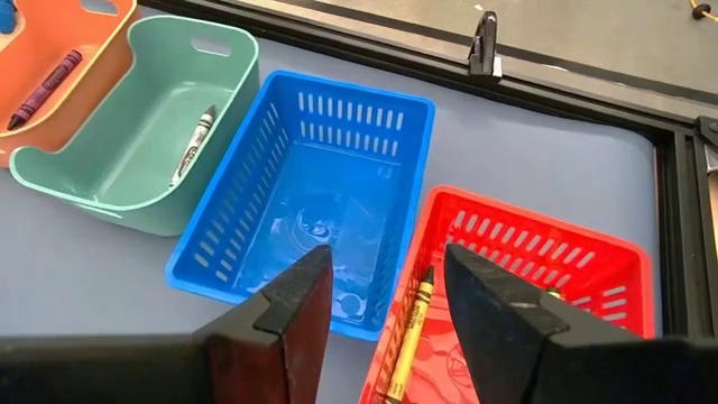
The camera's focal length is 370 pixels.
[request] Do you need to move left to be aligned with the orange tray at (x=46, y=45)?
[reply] Yes.
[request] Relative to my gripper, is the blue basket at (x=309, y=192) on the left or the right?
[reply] Left.
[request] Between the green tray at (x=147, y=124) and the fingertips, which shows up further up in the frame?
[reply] The green tray at (x=147, y=124).
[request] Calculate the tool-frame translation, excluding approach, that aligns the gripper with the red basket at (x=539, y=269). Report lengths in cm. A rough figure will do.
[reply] Right 10 centimetres and down 6 centimetres.
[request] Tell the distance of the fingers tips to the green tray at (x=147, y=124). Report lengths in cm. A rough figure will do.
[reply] 26 centimetres.
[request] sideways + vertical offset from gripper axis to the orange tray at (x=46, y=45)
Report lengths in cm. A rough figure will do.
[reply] Left 27 centimetres and up 7 centimetres.
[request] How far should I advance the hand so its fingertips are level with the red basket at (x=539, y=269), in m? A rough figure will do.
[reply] 0.09 metres.
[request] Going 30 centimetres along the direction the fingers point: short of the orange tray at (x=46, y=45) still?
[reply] No.
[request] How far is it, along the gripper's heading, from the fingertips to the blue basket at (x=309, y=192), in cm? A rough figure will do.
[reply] 15 centimetres.
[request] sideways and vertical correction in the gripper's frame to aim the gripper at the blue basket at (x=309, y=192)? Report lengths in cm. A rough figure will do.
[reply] Left 5 centimetres and down 3 centimetres.
